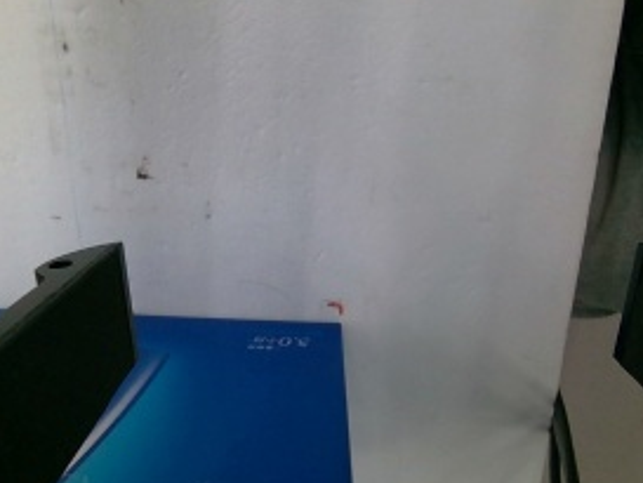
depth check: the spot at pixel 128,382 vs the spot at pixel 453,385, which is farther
From the camera's viewpoint, the farther of the spot at pixel 128,382 and the spot at pixel 453,385 is the spot at pixel 453,385.
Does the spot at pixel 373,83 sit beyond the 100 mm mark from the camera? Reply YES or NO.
YES
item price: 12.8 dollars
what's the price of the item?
12.8 dollars
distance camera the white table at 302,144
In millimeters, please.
The range from the camera to the white table at 302,144 is 283 mm.
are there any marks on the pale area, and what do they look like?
yes, it has a few small dark specks and a little reddish corner-shaped mark.
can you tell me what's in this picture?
a blue, flat-looking item with a lighter teal and white swoosh sits on a marked white surface, with dark gripper fingers at the left and right edges.
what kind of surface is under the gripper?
a scuffed white surface
